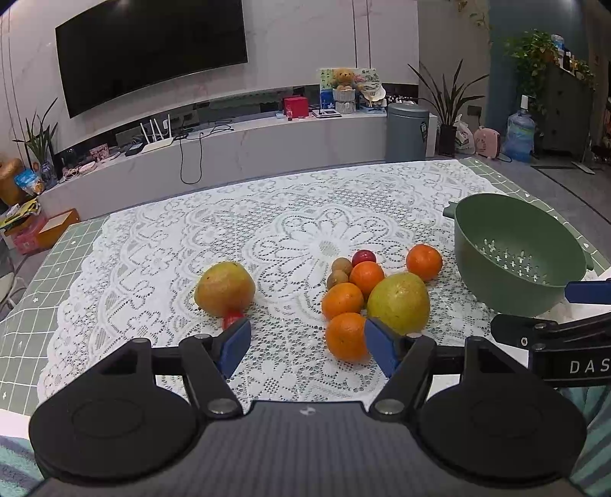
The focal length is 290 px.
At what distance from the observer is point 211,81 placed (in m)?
1.443

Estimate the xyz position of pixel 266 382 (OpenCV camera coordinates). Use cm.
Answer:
(-3.9, 12.2, 25.3)

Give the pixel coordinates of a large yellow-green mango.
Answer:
[399, 304]

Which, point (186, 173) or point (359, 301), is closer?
point (359, 301)

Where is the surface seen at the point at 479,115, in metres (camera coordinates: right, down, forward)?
(1.516, -1.218, 1.934)

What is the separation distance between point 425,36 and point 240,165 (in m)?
1.625

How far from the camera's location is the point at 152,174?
4.788 ft

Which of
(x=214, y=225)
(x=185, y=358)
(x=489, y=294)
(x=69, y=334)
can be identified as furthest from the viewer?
(x=214, y=225)

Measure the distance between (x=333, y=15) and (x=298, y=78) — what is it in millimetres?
513

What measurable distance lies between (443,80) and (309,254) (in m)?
2.067

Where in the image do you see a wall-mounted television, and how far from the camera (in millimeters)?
(152, 49), 1147 millimeters

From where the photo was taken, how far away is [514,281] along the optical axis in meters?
0.224

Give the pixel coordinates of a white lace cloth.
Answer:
(171, 244)

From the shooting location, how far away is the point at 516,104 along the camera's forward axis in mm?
1842

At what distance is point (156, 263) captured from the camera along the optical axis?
410mm

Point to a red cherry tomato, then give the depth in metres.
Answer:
(363,257), 0.340 metres

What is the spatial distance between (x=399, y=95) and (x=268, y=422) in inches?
85.44

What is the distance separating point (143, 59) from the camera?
116.6 centimetres

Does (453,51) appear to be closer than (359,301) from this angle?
No

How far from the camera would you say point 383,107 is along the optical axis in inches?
64.82

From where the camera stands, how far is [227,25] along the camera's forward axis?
1181 millimetres
